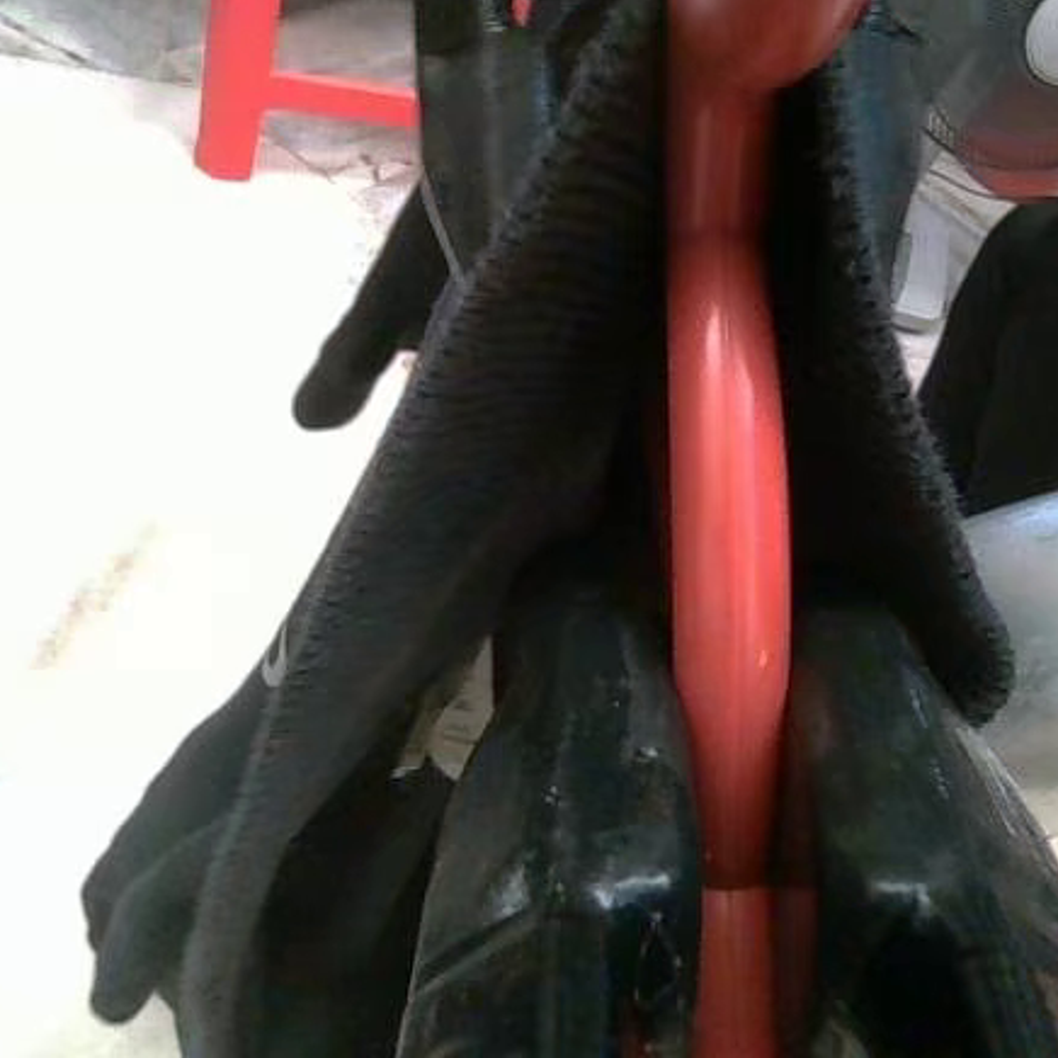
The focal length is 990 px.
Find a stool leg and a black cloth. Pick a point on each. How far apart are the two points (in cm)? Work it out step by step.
Stool leg: at (224, 124), depth ≈ 99.8 cm
Black cloth: at (493, 462), depth ≈ 7.3 cm
Offset across the image ≈ 52.4 cm
Depth offset = 99.8 - 7.3 = 92.5 cm
Total distance = √(offset across the image² + depth offset²) = √(52.4² + 92.5²) = 106.3 cm
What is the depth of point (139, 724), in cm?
74.9
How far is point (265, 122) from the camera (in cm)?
110.0
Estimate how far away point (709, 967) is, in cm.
6.5
